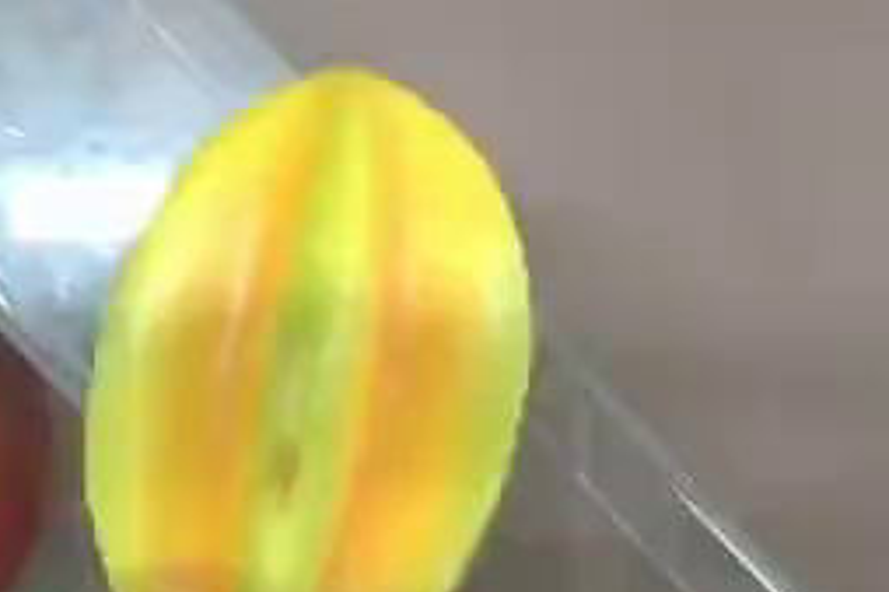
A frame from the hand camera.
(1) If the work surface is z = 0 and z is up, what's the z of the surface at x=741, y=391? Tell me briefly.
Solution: It's 0 millimetres up.
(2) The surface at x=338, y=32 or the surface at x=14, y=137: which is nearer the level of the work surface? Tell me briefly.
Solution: It's the surface at x=338, y=32.
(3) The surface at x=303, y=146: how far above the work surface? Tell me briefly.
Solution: It's 199 millimetres up.
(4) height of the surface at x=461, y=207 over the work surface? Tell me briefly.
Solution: It's 198 millimetres up.
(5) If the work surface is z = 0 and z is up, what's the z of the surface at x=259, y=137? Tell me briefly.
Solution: It's 194 millimetres up.
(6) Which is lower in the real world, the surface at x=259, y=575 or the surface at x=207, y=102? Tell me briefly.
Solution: It's the surface at x=207, y=102.
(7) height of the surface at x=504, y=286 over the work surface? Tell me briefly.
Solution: It's 196 millimetres up.
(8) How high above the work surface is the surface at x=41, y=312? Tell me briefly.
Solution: Its height is 145 millimetres.
